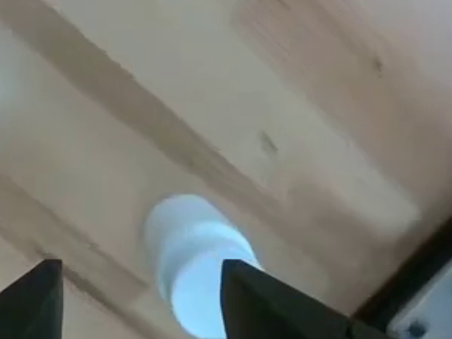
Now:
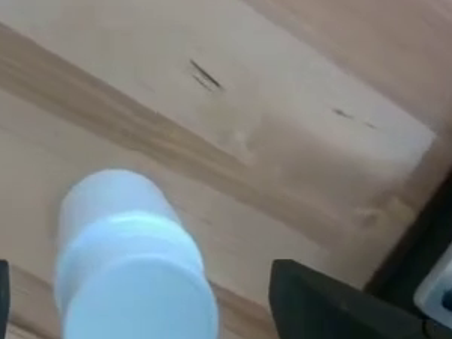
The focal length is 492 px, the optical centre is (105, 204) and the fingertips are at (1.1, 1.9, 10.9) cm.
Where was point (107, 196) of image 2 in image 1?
[190, 215]
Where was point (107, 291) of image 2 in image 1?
[194, 283]
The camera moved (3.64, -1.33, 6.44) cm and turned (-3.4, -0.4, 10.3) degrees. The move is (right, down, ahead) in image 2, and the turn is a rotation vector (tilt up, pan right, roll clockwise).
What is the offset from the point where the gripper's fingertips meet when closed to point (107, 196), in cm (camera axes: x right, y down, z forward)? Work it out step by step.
Match in image 1: (190, 215)
Lens distortion: small
With the camera's turn undone = (190, 215) rotated by (3.4, 0.4, -10.3) degrees = (192, 170)
Disparity in x = 192 − 107 = 85 px
Pixels from centre = 192 − 105 = 87 px
Depth = (focal length × move right − pixels from centre × move ahead) ÷ disparity = (492 × 3.64 − 87 × 6.44) ÷ 85 = (1790.88 − 560.28) ÷ 85 = 1230.6 ÷ 85 = 14.5 cm
Right of the camera = (x − centre x) × depth ÷ focal length = (107 − 105) × 14.5 ÷ 492 = 0.1 cm
Down from the camera = (y − centre y) × depth ÷ focal length = (196 − 204) × 14.5 ÷ 492 = -0.2 cm
Offset = (right, down, depth) − fingertips = (0.1, -0.2, 14.5) − (1.1, 1.9, 10.9) = (-1.0, -2.1, 3.6) cm
Between the fingers? no
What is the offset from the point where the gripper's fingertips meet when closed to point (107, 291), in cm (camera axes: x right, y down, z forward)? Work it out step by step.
Match in image 1: (194, 283)
Lens distortion: small
With the camera's turn undone = (194, 283) rotated by (3.4, 0.4, -10.3) degrees = (207, 236)
Disparity in x = 207 − 107 = 100 px
Pixels from centre = 207 − 105 = 102 px
Depth = (focal length × move right − pixels from centre × move ahead) ÷ disparity = (492 × 3.64 − 102 × 6.44) ÷ 100 = (1790.88 − 656.88) ÷ 100 = 1134 ÷ 100 = 11.3 cm
Right of the camera = (x − centre x) × depth ÷ focal length = (107 − 105) × 11.3 ÷ 492 = 0.0 cm
Down from the camera = (y − centre y) × depth ÷ focal length = (291 − 204) × 11.3 ÷ 492 = 2.0 cm
Offset = (right, down, depth) − fingertips = (0.0, 2.0, 11.3) − (1.1, 1.9, 10.9) = (-1.1, 0.1, 0.4) cm
Between the fingers? yes
